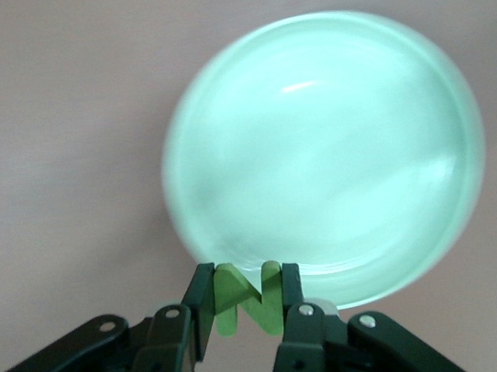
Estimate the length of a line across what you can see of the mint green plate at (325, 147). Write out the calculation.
Actual span ≈ 21.3 cm
Opposite edges: (176, 112), (477, 194)
Span in the image = √((477 - 176)² + (194 - 112)²) = 312 px
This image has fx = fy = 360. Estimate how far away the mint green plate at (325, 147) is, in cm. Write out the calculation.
Depth = focal length × actual span / span in the image = 360 × 21.3 / 312 = 24.6 cm
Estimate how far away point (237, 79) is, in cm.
22.7
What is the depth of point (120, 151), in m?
0.243
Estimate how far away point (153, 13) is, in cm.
22.4
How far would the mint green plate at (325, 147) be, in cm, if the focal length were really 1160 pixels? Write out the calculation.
Depth = focal length × actual span / span in the image = 1160 × 21.3 / 312 = 79.2 cm
